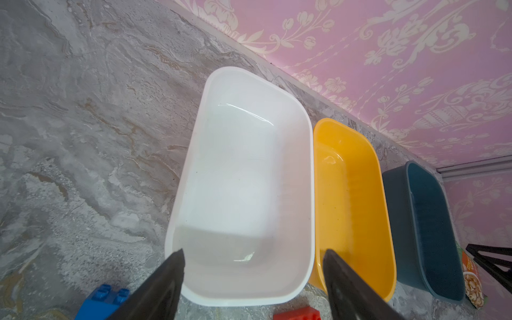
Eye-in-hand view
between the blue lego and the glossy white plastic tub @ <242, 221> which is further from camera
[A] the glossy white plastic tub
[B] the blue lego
A
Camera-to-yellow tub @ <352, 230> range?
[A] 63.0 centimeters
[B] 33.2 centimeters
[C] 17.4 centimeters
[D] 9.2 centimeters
B
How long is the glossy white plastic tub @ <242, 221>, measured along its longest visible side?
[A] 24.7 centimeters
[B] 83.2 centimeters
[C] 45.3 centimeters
A
